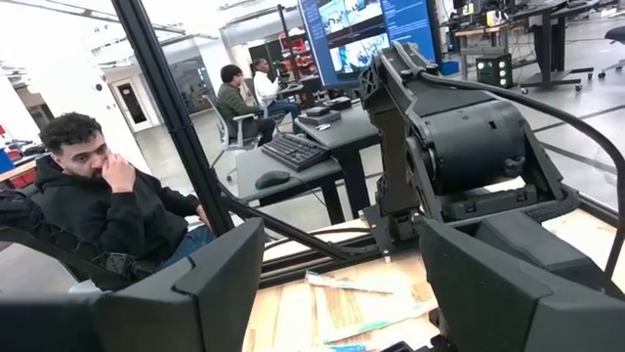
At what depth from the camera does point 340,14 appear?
44.81 inches

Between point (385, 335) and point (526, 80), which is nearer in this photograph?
point (385, 335)

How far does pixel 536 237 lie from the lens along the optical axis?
16.0 centimetres

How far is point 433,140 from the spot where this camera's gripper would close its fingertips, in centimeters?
12.3

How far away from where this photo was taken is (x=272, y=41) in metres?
5.071

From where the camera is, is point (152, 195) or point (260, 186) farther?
point (152, 195)

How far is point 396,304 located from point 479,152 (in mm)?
442

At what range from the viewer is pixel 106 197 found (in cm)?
116.1

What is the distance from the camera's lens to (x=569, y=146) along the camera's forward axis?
8.634ft

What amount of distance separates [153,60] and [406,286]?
597 mm

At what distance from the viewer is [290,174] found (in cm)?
109.8

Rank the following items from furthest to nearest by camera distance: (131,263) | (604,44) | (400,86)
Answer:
(604,44) > (131,263) > (400,86)

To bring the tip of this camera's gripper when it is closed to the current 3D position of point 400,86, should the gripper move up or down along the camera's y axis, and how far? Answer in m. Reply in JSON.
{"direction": "up", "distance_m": 0.102}

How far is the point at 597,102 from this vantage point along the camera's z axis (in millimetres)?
3205

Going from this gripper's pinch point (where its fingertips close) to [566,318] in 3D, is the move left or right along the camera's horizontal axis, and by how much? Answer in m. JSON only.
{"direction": "right", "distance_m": 0.032}

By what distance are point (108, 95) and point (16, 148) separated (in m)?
1.411

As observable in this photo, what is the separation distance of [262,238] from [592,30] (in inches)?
233.13

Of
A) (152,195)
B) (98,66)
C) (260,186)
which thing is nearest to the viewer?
(260,186)

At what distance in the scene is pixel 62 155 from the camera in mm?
1100

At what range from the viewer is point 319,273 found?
2.270 ft

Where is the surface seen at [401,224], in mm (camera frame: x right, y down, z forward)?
(186, 99, 665)

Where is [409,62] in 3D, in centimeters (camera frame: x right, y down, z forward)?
(9.7, -11.6, 31.9)

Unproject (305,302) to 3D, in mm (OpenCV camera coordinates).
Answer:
(-16, 248, 629)

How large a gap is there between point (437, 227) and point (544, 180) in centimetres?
14.6

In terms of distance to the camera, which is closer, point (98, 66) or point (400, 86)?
point (400, 86)

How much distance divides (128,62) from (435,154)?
5.581 meters

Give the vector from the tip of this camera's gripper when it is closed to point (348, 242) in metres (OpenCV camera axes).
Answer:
(0.071, 0.131, 0.626)
